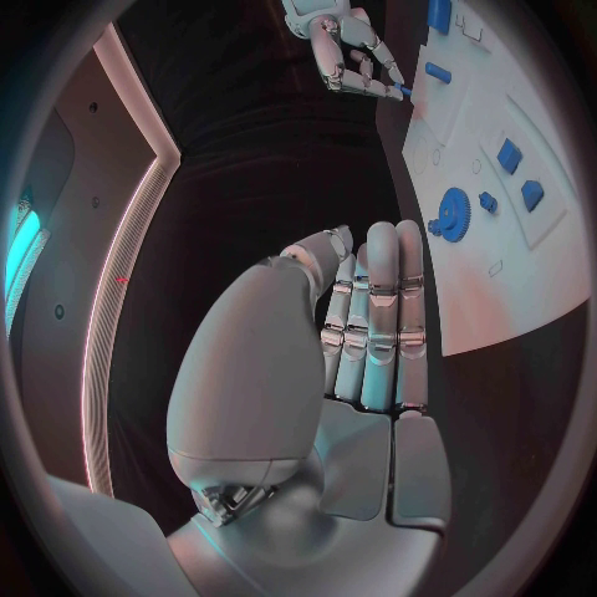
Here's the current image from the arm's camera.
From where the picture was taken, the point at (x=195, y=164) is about 44 in away.
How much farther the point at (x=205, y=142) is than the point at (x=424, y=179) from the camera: 35 in.
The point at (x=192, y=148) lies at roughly 46 in from the camera.
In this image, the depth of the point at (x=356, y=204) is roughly 30 in.
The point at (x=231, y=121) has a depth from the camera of 40 in.
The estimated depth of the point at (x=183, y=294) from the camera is 33 in.
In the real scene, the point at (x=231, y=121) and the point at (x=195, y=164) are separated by 17 in, point to point.
